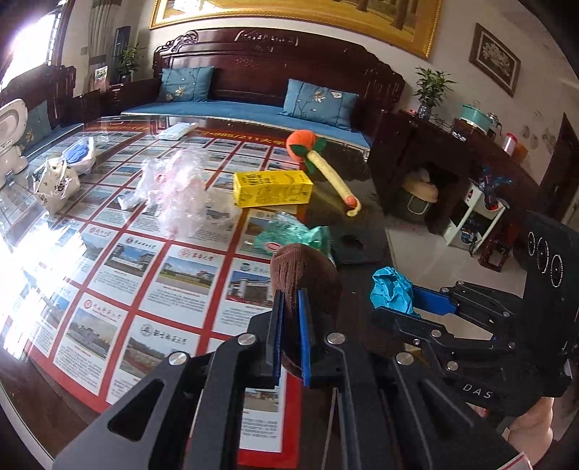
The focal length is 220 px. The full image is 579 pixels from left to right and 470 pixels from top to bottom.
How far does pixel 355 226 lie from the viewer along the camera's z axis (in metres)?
0.354

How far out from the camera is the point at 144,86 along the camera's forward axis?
1152 millimetres

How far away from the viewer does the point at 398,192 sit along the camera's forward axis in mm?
1340

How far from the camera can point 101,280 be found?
0.599ft

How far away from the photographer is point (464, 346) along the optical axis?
8.6 centimetres

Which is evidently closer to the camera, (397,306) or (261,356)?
(261,356)

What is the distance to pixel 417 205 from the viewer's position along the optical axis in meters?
1.338

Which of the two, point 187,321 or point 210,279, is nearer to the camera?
point 187,321

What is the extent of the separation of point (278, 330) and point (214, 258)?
0.184 meters

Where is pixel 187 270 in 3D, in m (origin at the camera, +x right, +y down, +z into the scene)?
(-0.114, 0.032, 0.227)

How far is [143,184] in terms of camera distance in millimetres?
235

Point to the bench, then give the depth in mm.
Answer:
(241, 111), 1208 mm

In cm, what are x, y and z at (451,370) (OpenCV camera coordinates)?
(8.2, 6.6, 7.7)

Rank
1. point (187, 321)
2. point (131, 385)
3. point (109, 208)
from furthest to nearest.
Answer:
point (109, 208)
point (187, 321)
point (131, 385)

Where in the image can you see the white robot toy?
(11, 141)

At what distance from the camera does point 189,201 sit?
0.787 ft

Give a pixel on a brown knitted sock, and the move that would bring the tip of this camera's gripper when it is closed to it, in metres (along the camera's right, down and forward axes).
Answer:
[304, 275], offset (0.009, -0.014, 0.004)

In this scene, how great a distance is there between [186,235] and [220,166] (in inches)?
9.24

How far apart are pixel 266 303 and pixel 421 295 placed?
0.147 meters

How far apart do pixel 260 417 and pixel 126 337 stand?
14.0cm

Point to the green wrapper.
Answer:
(293, 235)
